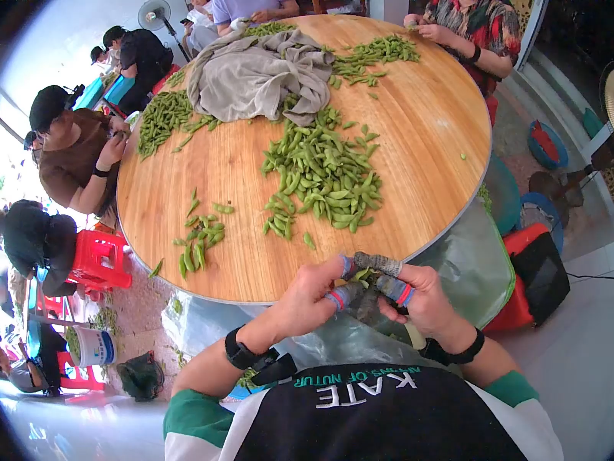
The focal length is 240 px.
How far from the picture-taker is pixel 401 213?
0.369 meters

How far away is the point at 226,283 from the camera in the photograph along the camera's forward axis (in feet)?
1.252

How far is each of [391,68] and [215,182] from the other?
1.733ft

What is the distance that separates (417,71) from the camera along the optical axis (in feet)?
1.557

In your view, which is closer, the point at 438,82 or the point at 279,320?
the point at 279,320

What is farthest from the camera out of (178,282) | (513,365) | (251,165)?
(251,165)

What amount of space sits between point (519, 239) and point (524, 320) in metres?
0.257

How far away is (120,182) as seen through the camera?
54.8 centimetres

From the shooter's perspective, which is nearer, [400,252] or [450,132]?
[400,252]

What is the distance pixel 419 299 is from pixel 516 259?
55.5cm

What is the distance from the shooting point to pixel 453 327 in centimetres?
24.0

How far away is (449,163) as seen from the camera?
0.381 m

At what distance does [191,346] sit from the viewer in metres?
0.375

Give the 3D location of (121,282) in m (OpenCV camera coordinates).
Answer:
(-1.284, 0.334, 1.222)

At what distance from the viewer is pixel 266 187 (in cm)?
42.9

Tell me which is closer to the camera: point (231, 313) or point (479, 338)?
point (479, 338)

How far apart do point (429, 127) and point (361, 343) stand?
1.449 feet

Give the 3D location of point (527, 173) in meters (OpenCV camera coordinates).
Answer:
(1.284, -0.360, 0.896)

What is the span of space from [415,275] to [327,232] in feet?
0.542

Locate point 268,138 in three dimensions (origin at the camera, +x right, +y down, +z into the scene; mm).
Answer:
(-83, -193, 469)

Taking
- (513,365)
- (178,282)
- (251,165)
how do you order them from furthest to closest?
(251,165) → (178,282) → (513,365)

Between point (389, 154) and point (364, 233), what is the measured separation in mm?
165

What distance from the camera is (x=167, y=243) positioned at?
0.431 meters
